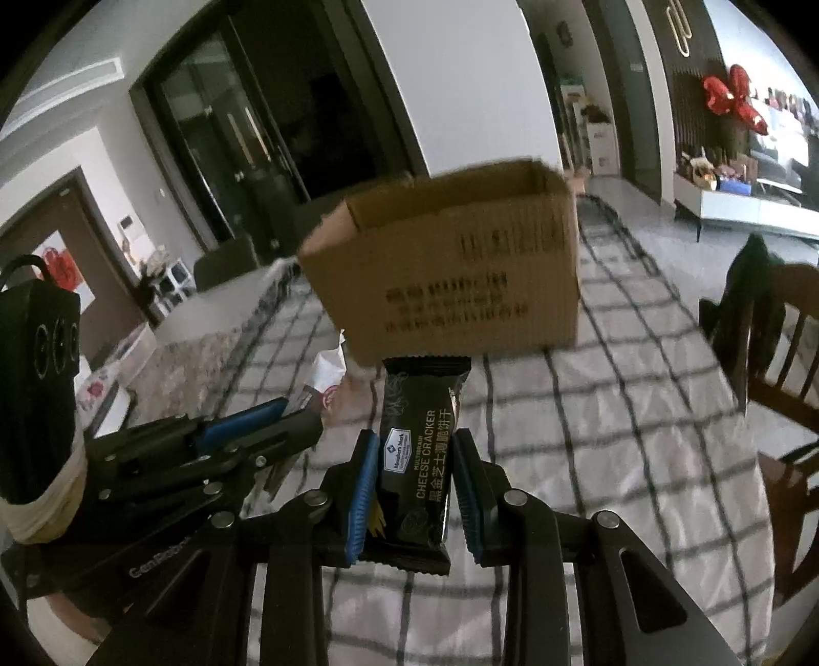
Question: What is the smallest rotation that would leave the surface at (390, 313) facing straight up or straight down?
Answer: 89 degrees

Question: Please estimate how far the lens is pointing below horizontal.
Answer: 37 degrees

